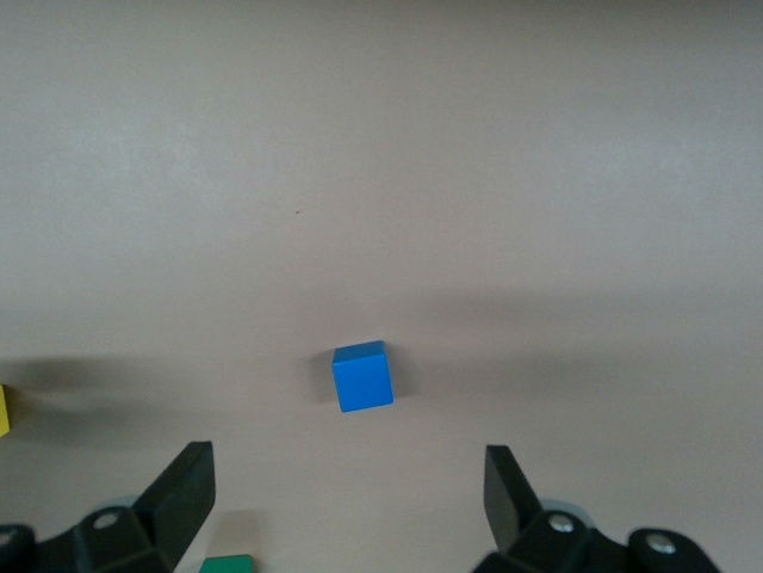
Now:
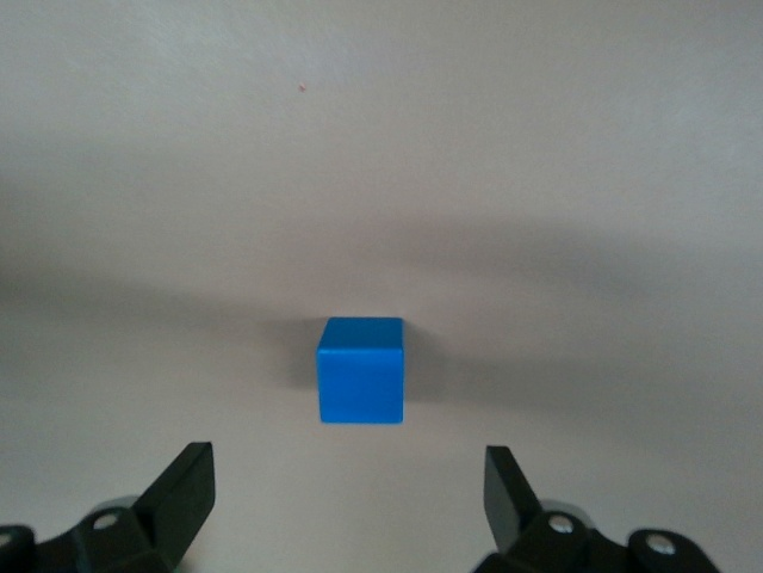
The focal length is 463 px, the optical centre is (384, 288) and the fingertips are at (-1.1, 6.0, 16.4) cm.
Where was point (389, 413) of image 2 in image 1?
[383, 397]
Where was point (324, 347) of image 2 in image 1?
[336, 362]
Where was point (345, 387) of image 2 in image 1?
[352, 384]
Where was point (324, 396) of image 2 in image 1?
[341, 393]
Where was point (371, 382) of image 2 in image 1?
[368, 378]
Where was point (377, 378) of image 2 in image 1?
[372, 375]
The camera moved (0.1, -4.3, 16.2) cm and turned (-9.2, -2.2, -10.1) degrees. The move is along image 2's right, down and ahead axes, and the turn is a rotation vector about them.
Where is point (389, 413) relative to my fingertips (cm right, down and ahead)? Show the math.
Match in image 1: (383, 397)
Lens distortion: small
With the camera's turn undone = (383, 397) rotated by (9.2, 2.2, 10.1) degrees = (388, 321)
Shift in y = 321 - 413 = -92 px
Pixels from centre = 321 - 288 = 33 px
Depth = (focal length * move down - pixels from centre * move ahead) / shift = (463 * (-4.3) - 33 * 16.2) / (-92) = (-1990.9 - 534.6) / (-92) = -2525.5 / (-92) = 27.5 cm
Right of the camera = (x - centre x) * depth / focal length = (389 - 384) * 27.5 / 463 = 0.3 cm
Down from the camera = (y - centre y) * depth / focal length = (413 - 288) * 27.5 / 463 = 7.4 cm
Offset = (right, down, depth) - fingertips = (0.3, 7.4, 27.5) - (-1.1, 6.0, 16.4) = (1.4, 1.4, 11.1) cm
Between the fingers? no
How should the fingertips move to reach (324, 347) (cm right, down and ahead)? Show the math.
Match in image 1: (336, 362)
Lens distortion: small
With the camera's turn undone = (336, 362) rotated by (9.2, 2.2, 10.1) degrees = (349, 279)
Shift in y = 279 - 347 = -68 px
Pixels from centre = 279 - 288 = -9 px
Depth = (focal length * move down - pixels from centre * move ahead) / shift = (463 * (-4.3) - (-9) * 16.2) / (-68) = (-1990.9 - (-145.8)) / (-68) = -1845.1 / (-68) = 27.1 cm
Right of the camera = (x - centre x) * depth / focal length = (324 - 384) * 27.1 / 463 = -3.5 cm
Down from the camera = (y - centre y) * depth / focal length = (347 - 288) * 27.1 / 463 = 3.5 cm
Offset = (right, down, depth) - fingertips = (-3.5, 3.5, 27.1) - (-1.1, 6.0, 16.4) = (-2.4, -2.5, 10.7) cm
Between the fingers? no
